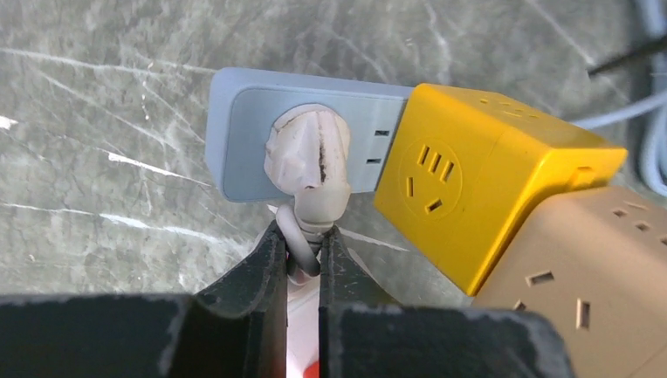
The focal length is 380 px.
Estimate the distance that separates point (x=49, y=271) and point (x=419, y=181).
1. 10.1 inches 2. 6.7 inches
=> 1
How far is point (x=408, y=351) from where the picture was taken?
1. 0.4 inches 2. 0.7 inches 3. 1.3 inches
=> 3
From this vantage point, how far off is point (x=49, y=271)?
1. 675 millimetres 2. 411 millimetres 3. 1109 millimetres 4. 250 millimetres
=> 4
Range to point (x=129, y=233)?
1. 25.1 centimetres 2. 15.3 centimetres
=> 1
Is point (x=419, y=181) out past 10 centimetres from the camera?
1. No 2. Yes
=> 2
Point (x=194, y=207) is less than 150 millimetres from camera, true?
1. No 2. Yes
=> 1
